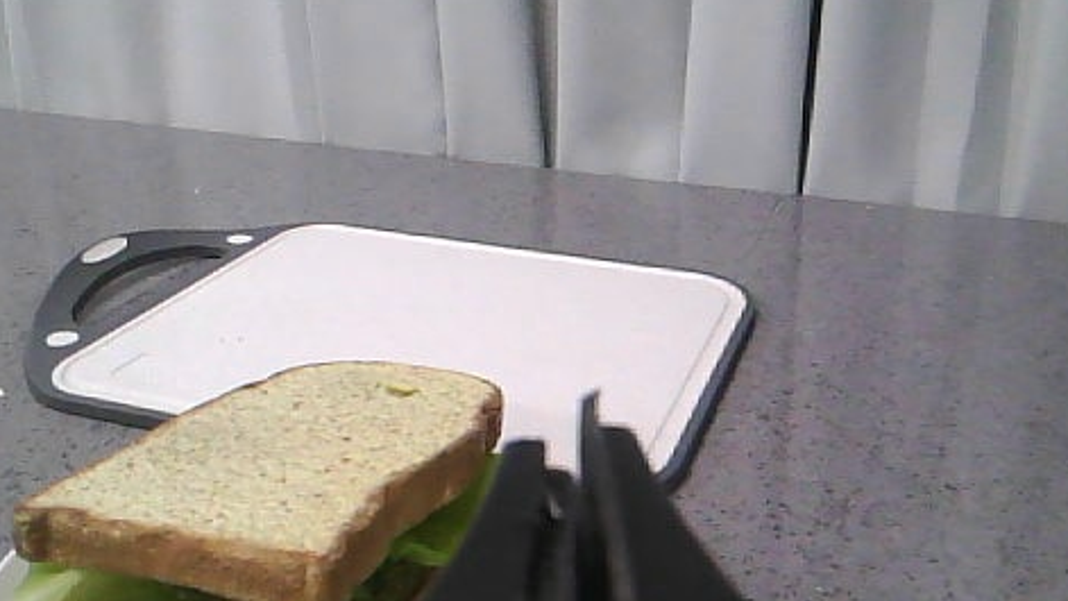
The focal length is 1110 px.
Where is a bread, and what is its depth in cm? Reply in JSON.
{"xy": [268, 500], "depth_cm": 32.9}
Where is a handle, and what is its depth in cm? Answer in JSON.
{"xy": [116, 257], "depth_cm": 64.7}
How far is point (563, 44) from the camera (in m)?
0.83
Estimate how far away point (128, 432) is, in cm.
50.1
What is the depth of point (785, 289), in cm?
64.9
